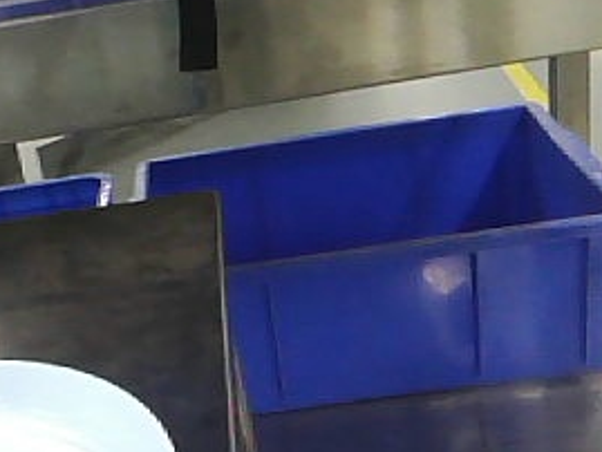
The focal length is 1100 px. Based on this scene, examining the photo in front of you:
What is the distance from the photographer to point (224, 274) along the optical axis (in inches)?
19.38

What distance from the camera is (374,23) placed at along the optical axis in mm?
537

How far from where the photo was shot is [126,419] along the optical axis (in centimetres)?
35.4

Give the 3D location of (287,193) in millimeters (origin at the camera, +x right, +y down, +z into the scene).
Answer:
(-18, -42, 1424)

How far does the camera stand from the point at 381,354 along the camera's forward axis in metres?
1.14

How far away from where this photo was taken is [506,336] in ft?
3.73

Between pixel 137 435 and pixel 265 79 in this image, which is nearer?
pixel 137 435

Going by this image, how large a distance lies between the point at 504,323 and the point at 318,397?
19.9 cm

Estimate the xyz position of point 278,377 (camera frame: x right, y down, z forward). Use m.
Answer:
(-0.023, 0.155, 1.146)

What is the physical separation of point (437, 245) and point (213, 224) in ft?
1.82

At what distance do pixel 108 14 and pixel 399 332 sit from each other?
0.66 meters

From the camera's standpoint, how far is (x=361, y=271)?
1.08m

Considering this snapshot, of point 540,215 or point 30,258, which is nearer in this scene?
point 30,258

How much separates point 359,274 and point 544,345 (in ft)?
0.68

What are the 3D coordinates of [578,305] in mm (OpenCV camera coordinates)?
(264, 78, 1120)

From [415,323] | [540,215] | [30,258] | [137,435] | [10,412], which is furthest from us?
[540,215]

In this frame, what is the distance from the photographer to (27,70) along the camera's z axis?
1.752 ft

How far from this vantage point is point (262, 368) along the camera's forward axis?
113.5cm

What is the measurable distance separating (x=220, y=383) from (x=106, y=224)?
0.18 metres

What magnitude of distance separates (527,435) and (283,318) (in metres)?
0.25

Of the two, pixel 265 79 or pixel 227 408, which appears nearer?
pixel 227 408

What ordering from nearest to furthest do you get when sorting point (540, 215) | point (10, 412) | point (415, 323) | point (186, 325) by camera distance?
point (10, 412) → point (186, 325) → point (415, 323) → point (540, 215)

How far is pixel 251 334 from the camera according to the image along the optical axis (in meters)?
1.11
